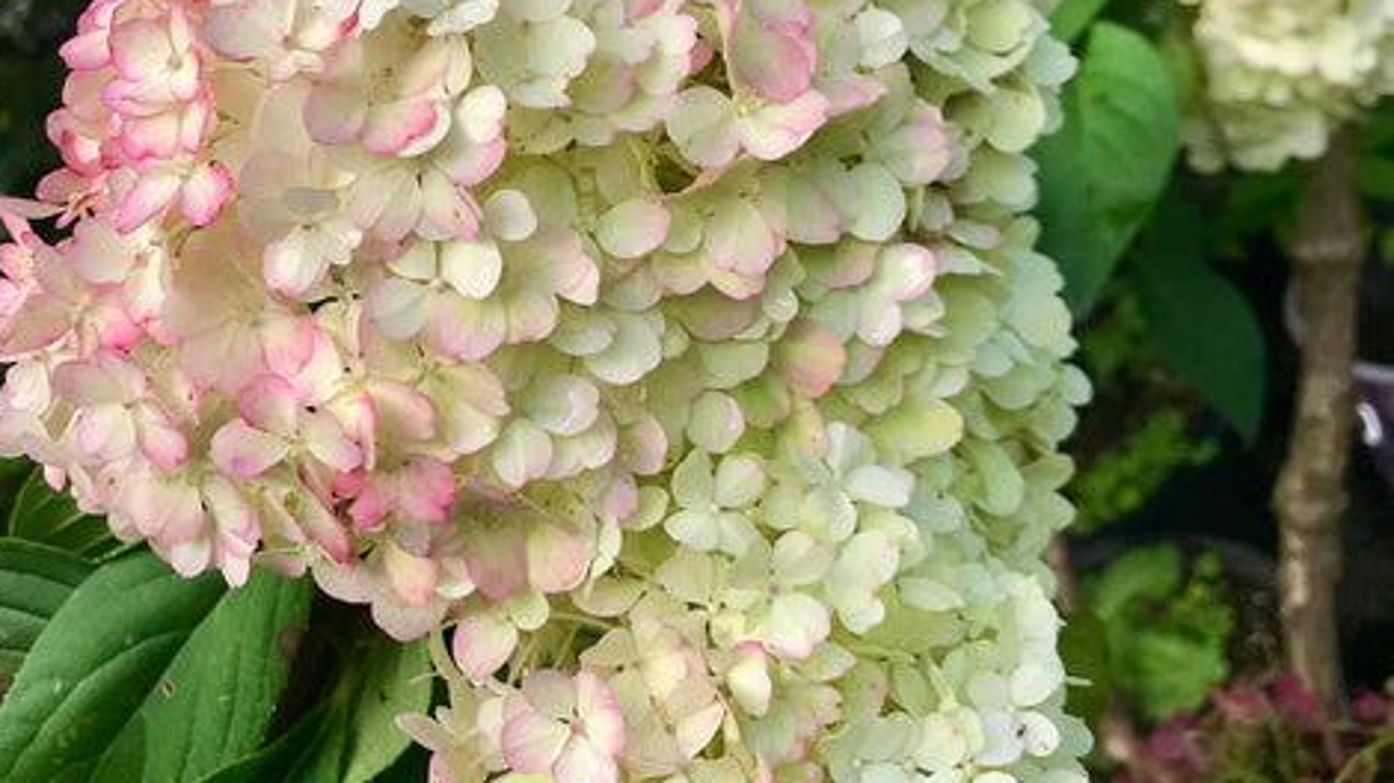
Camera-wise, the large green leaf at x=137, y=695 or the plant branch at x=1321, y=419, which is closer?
Looks like the large green leaf.
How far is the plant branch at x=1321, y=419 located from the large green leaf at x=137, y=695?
The distance is about 44.1 centimetres.
